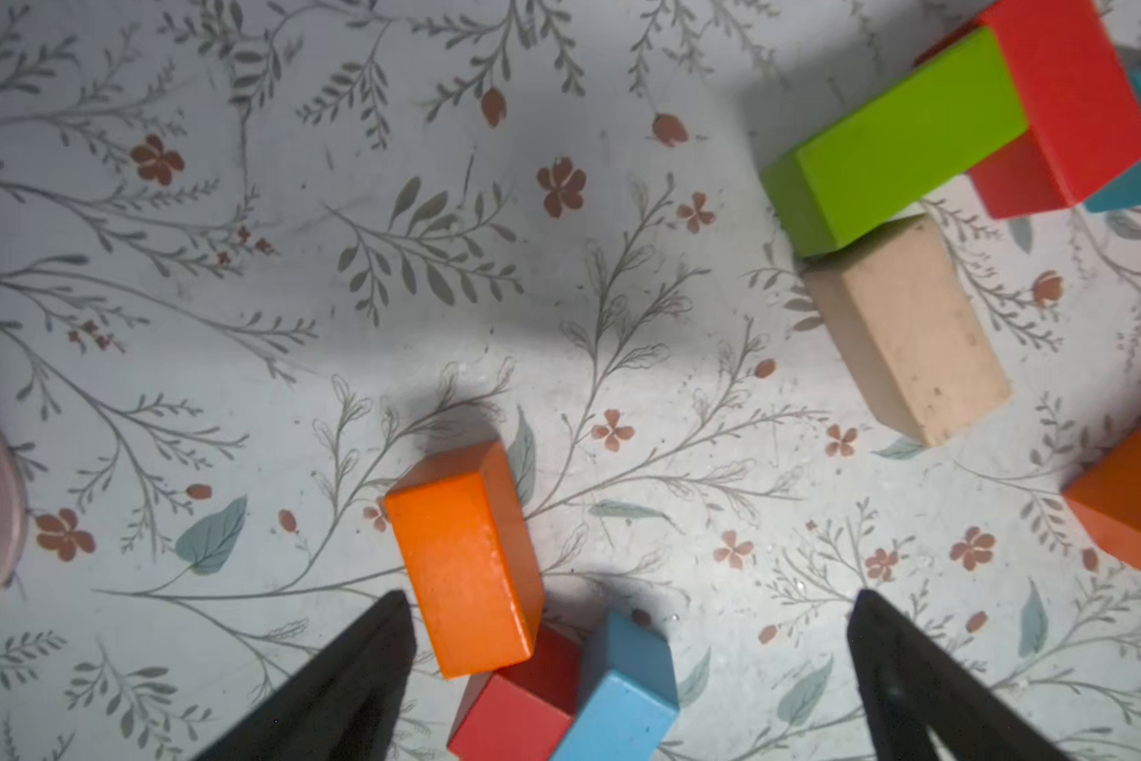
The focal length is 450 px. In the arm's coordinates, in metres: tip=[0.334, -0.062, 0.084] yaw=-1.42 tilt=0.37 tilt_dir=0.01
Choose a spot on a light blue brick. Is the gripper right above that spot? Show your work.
Light blue brick: at (626, 714)
Where the gripper would land: (618, 484)
Offset right in the picture ≈ 0.002 m
Offset up in the picture ≈ -0.063 m
Picture right, in the arm's axes = (cos(yaw), sin(yaw)) = (cos(-1.42), sin(-1.42)) = (0.150, -0.989)
Picture up, in the arm's axes = (-sin(yaw), cos(yaw)) = (0.989, 0.150)
Move = offset right × picture right + offset up × picture up = 0.002 × (0.150, -0.989) + (-0.063) × (0.989, 0.150) = (-0.062, -0.011) m
Goal = tip + move = (0.334, -0.062) + (-0.062, -0.011) = (0.272, -0.073) m
Length of the move = √((-0.062)² + (-0.011)²) = 0.063 m
Lined up (within 0.02 m)? 0.063 ≥ 0.02, so no
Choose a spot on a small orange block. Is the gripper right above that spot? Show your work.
Small orange block: at (451, 503)
Where the gripper would land: (618, 484)
Offset right in the picture ≈ -0.050 m
Offset up in the picture ≈ 0.006 m (measured in the arm's xy plane; from this camera angle, the point appears below the landing spot)
Picture right, in the arm's axes = (cos(yaw), sin(yaw)) = (cos(-1.42), sin(-1.42)) = (0.150, -0.989)
Picture up, in the arm's axes = (-sin(yaw), cos(yaw)) = (0.989, 0.150)
Move = offset right × picture right + offset up × picture up = -0.050 × (0.150, -0.989) + 0.006 × (0.989, 0.150) = (-0.002, 0.050) m
Goal = tip + move = (0.334, -0.062) + (-0.002, 0.050) = (0.332, -0.012) m
Length of the move = √((-0.002)² + 0.050²) = 0.050 m
Lined up (within 0.02 m)? 0.050 ≥ 0.02, so no
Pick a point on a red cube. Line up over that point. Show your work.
Red cube: at (1089, 135)
Where the gripper would land: (618, 484)
Offset right in the picture ≈ 0.131 m
Offset up in the picture ≈ 0.103 m
Picture right, in the arm's axes = (cos(yaw), sin(yaw)) = (cos(-1.42), sin(-1.42)) = (0.150, -0.989)
Picture up, in the arm's axes = (-sin(yaw), cos(yaw)) = (0.989, 0.150)
Move = offset right × picture right + offset up × picture up = 0.131 × (0.150, -0.989) + 0.103 × (0.989, 0.150) = (0.122, -0.114) m
Goal = tip + move = (0.334, -0.062) + (0.122, -0.114) = (0.456, -0.176) m
Length of the move = √(0.122² + (-0.114)²) = 0.167 m
Lined up before moving (within 0.02 m)? 0.167 ≥ 0.02, so no
